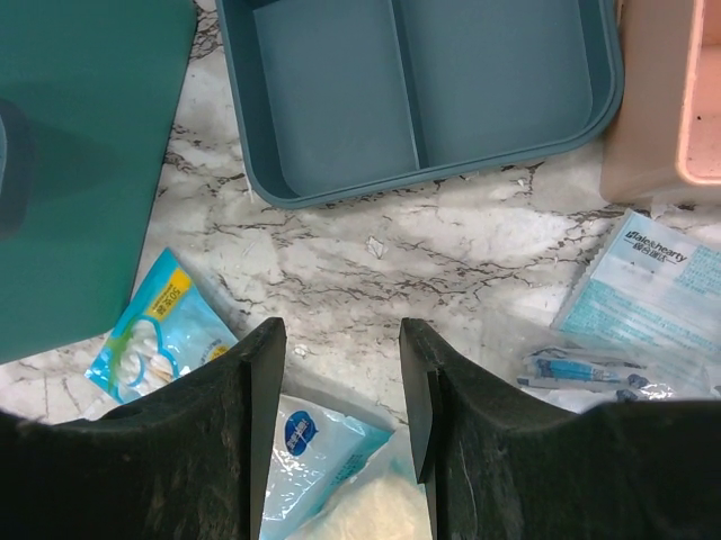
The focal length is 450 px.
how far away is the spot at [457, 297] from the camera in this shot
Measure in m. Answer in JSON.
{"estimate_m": 0.208}
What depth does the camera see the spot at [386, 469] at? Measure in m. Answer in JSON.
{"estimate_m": 0.205}
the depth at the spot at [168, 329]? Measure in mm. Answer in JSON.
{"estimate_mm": 239}
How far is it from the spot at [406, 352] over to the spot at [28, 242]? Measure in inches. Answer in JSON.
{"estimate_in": 6.6}
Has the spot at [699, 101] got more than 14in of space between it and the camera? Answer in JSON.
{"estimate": false}
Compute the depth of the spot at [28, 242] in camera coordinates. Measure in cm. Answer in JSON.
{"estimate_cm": 18.7}
